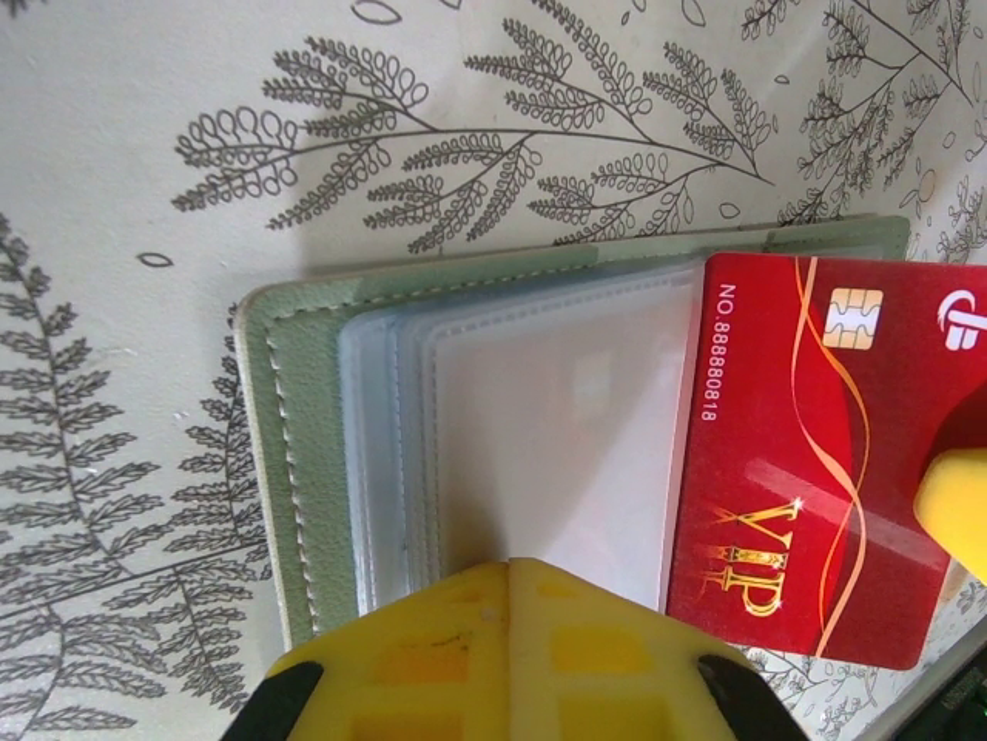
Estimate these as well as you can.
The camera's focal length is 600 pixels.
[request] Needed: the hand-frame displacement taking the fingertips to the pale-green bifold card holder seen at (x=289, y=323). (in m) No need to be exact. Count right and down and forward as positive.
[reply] [-0.03, -0.05, +0.00]
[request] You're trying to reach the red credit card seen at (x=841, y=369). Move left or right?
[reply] right
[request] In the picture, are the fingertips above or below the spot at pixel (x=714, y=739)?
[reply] above
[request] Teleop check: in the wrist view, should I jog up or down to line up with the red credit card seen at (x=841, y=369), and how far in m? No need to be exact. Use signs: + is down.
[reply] -0.03
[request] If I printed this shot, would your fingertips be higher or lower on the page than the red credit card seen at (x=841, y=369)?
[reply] lower
